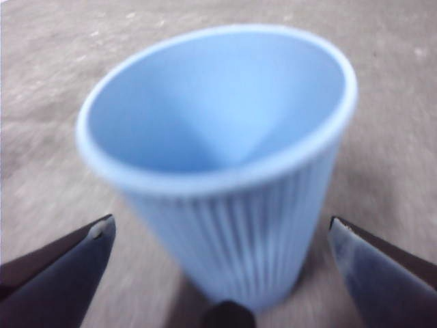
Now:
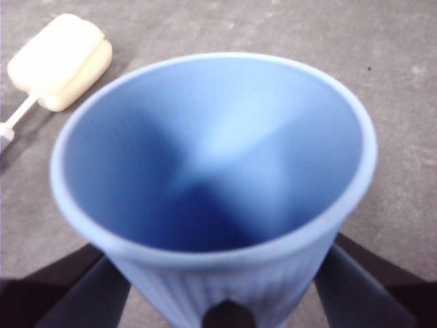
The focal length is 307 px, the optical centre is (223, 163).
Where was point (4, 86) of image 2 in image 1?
[55, 90]
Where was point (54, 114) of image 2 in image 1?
hidden
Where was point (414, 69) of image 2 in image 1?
[416, 51]
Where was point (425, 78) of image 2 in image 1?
[427, 56]
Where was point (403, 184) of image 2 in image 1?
[413, 133]
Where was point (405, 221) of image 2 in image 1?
[418, 160]
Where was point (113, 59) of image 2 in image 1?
hidden
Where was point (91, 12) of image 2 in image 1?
[130, 38]
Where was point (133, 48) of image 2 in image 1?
hidden
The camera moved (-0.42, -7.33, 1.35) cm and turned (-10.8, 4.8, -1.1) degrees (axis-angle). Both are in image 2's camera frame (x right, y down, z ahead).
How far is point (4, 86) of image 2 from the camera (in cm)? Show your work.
Match in image 1: (55, 90)
Lens distortion: small
Corrected for the turn = (55, 90) rotated by (10.8, -4.8, 1.1) degrees = (9, 15)
Shift in y = 15 - 86 = -71 px
Pixels from centre = 15 - 163 = -148 px
Depth = (focal length · move down - pixels from centre · move ahead) / shift = (307 · (-7.33) - (-148) · 1.35) / (-71) = (-2250.31 - (-199.8)) / (-71) = -2050.51 / (-71) = 28.9 cm
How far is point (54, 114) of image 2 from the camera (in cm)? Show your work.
Match in image 1: hidden, so can't triangulate
Depth by eye ≈ 26.9 cm
